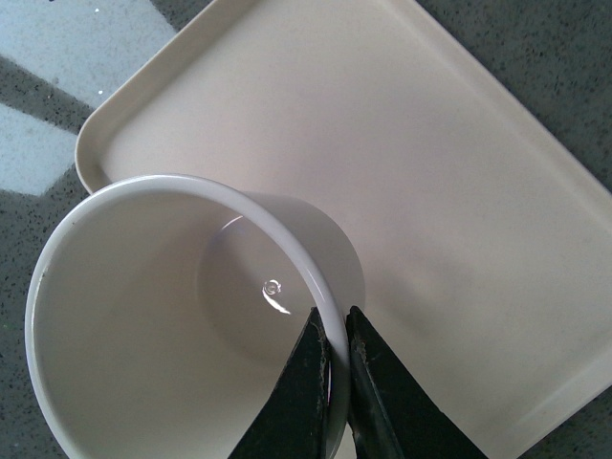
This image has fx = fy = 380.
Prompt: From this vantage point, how far off is the mug at 154,326 (centimetres)? No need to be exact.
Response: 15

Prompt: Tell me how far into the scene the plate at 449,172 sits, measured from the camera. Measure in centimetres. No need to be exact.
Response: 22

Prompt: How much distance separates the camera from the spot at 202,121 (centimetres)? No need to be exact.
Response: 24

Prompt: Now determine: the spot at 406,99 or the spot at 59,262, which is farther from the camera?
Response: spot at 406,99

Prompt: What's the camera depth reading for the spot at 409,204 (centimetres)? No need to be exact.
Response: 22

Prompt: Between the plate at 449,172 and the mug at 154,326, how far is it (centimetres)? No need to be exact.
Response: 17

Prompt: I'd like the distance from the camera to the spot at 114,206. Measure in centimetres. No need to be exact.
Response: 10

Prompt: Range to the spot at 559,287 (centimetres)? No need to be exact.
Response: 21

